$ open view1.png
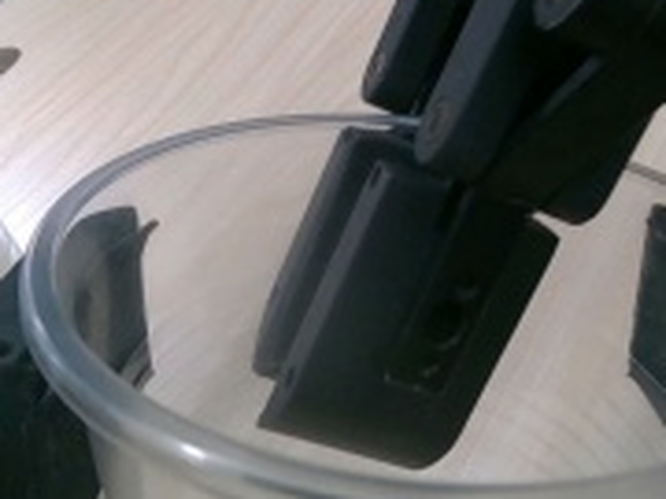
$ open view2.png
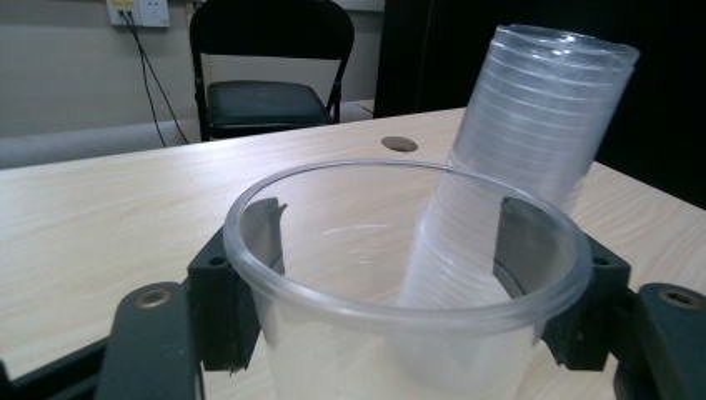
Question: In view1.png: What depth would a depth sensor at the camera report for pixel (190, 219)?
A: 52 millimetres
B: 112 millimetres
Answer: B

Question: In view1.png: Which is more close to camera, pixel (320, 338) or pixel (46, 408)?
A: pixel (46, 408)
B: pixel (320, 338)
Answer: A

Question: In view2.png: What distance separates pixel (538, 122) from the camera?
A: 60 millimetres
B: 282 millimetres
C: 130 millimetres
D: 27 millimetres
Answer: C

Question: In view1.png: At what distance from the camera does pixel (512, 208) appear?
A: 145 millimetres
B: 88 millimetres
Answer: B

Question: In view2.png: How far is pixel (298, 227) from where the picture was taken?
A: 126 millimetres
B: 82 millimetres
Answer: A

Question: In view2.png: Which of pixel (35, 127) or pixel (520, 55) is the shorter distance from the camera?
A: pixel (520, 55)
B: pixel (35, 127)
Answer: A

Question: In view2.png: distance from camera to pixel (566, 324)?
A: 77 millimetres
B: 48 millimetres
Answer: A

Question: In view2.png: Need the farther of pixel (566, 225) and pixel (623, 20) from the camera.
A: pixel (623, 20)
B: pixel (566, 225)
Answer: A

